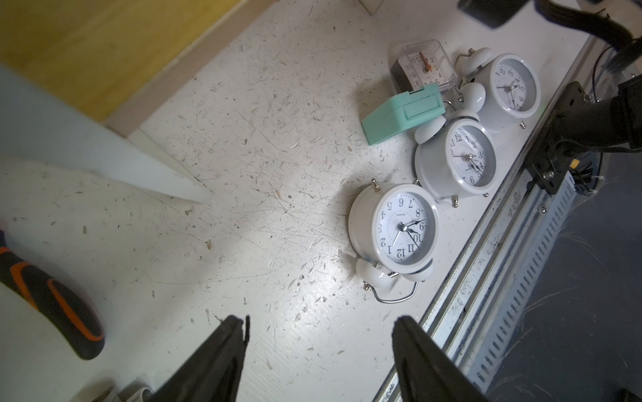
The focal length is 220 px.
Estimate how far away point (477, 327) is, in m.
0.281
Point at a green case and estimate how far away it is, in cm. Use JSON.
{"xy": [409, 109], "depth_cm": 20.6}
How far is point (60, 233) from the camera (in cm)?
17.0
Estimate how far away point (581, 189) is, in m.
0.367
